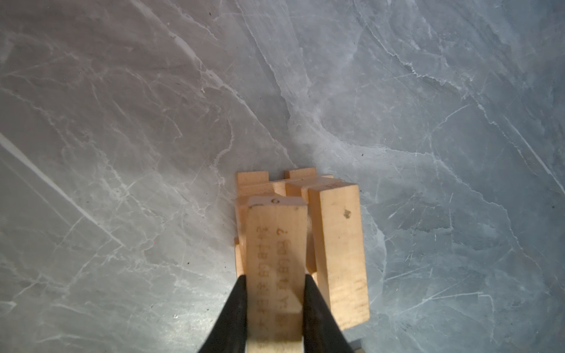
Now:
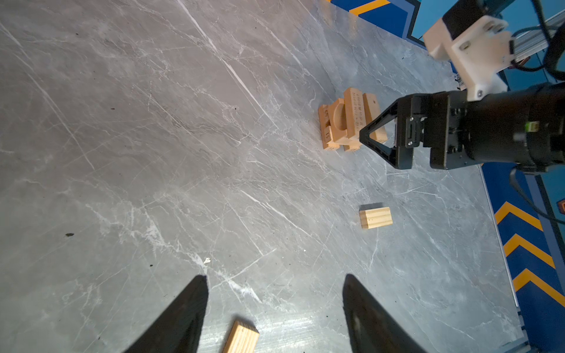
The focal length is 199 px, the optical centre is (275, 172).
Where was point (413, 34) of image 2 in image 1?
out of view
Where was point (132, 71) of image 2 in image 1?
out of view
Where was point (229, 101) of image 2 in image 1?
out of view
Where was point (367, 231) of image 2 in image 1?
out of view
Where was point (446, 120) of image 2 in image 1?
out of view
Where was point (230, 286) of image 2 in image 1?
out of view
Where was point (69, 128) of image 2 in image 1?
out of view
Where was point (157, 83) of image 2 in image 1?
out of view
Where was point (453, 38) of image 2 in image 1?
out of view
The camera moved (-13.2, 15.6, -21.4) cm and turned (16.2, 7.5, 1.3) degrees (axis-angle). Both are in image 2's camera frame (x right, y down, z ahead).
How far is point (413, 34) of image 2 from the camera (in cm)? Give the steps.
In image 1: out of view, so can't triangulate
Depth by eye ≈ 53.9 cm
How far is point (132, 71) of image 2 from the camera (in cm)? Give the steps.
In image 1: out of view, so can't triangulate
Depth by eye ≈ 25.8 cm
